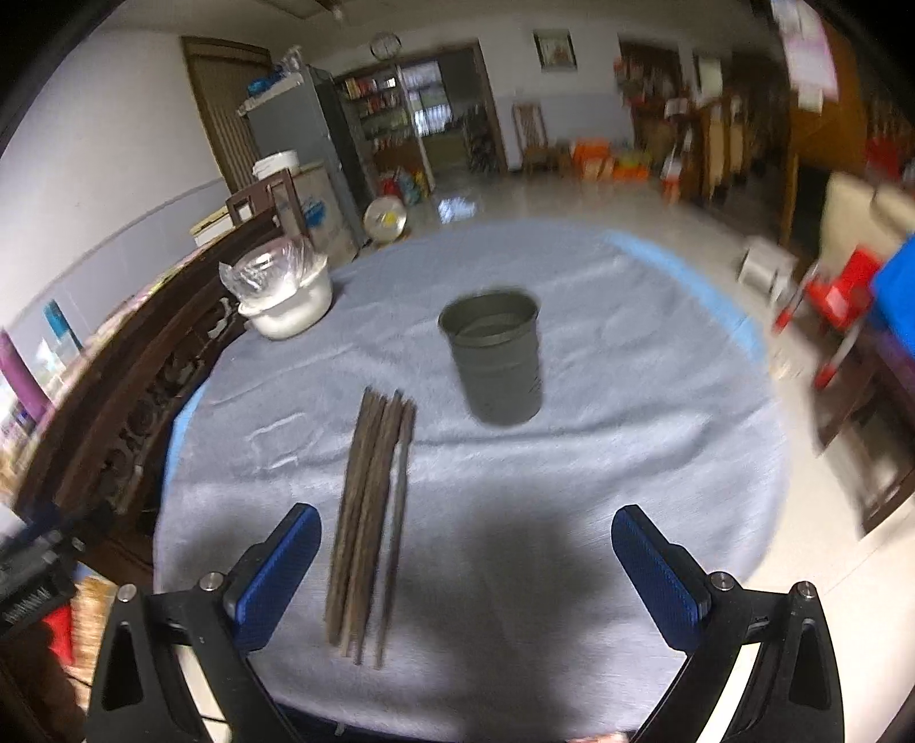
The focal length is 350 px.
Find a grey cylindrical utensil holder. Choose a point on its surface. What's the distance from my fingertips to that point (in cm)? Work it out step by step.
Where the fingertips would meet: at (466, 499), depth ≈ 12.9 cm
Grey cylindrical utensil holder: at (503, 398), depth ≈ 27.6 cm
Ahead = object depth − fingertip depth = 27.6 − 12.9 = 14.7 cm
Right of the fingertips ≈ 3.0 cm
Down from the fingertips ≈ -4.0 cm
Total distance = √(ahead² + right² + down²) = √(14.7² + 3.0² + (-4.0)²) = 15.5 cm
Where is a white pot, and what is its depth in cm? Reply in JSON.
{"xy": [297, 313], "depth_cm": 51.8}
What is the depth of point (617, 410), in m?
0.297
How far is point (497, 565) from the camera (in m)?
0.227
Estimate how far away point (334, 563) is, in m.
0.241
